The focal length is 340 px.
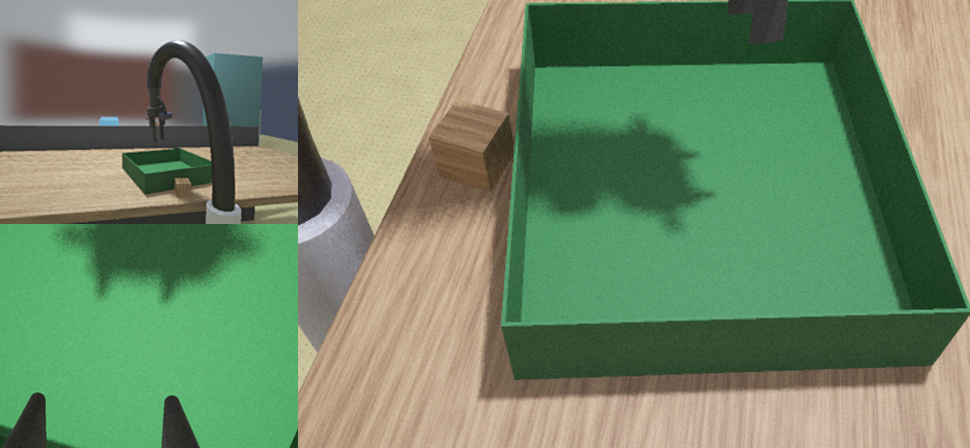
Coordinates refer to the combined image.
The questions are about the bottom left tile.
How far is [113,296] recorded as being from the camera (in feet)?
0.779

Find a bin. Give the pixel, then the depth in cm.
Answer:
[115, 329], 24.3 cm

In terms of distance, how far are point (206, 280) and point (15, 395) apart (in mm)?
166

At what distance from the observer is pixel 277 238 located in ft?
0.739

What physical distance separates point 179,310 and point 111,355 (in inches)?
2.29

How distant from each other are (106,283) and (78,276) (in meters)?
0.021

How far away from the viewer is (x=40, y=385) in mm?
256

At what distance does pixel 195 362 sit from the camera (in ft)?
0.808

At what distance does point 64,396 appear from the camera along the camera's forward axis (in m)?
0.257

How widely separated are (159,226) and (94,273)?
0.054 meters

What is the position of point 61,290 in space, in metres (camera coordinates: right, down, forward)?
(-0.061, -0.032, 0.238)

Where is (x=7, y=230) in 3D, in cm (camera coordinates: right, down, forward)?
(-9.7, -7.2, 22.9)

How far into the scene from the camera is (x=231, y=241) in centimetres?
22.6

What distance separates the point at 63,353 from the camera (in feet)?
0.816

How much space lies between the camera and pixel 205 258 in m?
0.229
